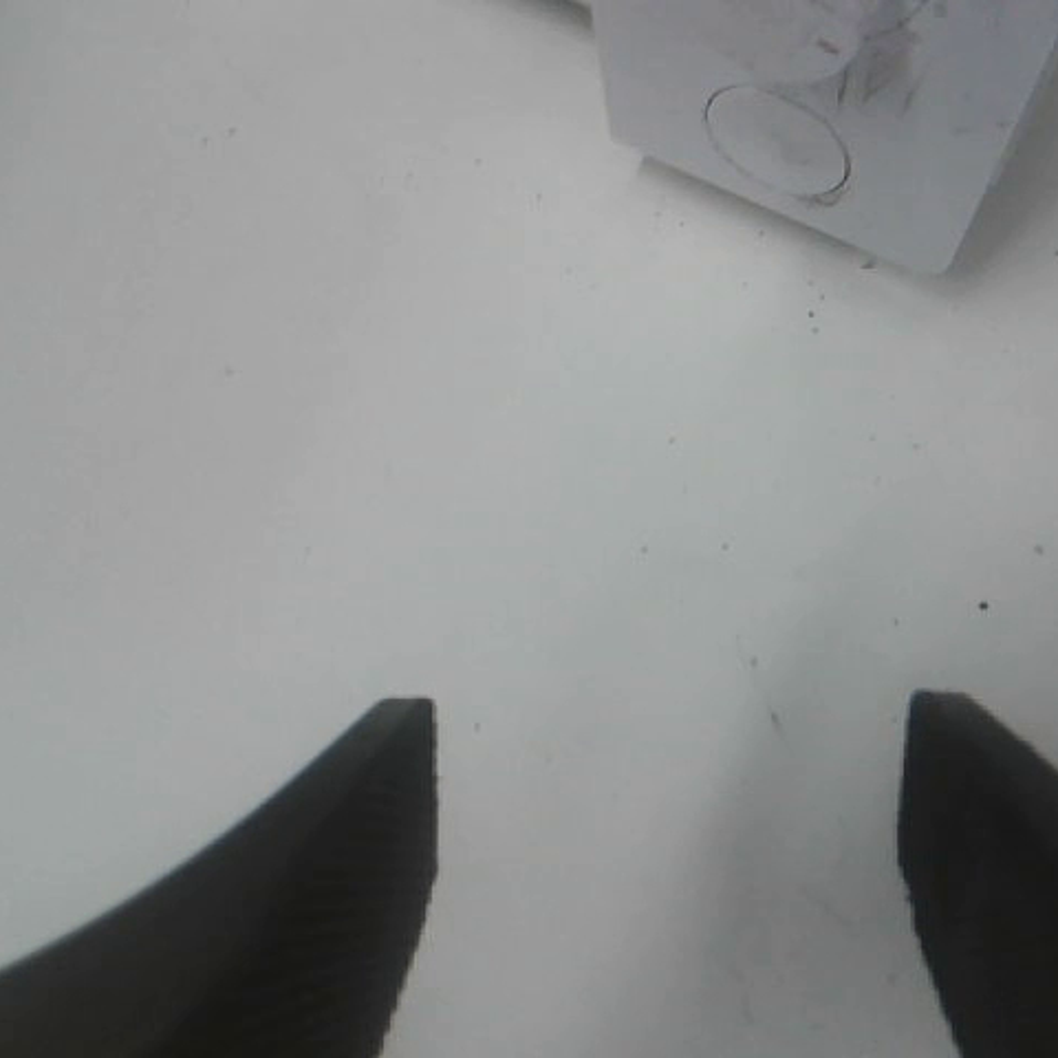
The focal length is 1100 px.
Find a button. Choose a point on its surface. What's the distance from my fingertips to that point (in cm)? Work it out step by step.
Where the fingertips would meet: at (667, 777), depth ≈ 12.0 cm
Button: at (776, 142), depth ≈ 24.2 cm
Ahead = object depth - fingertip depth = 24.2 - 12.0 = 12.2 cm
Right of the fingertips ≈ 2.4 cm
Down from the fingertips ≈ -10.8 cm
Distance = √(ahead² + right² + down²) = √(12.2² + 2.4² + (-10.8)²) = 16.5 cm
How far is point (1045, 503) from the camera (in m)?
0.267
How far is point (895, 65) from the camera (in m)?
0.203
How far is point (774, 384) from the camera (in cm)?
27.6
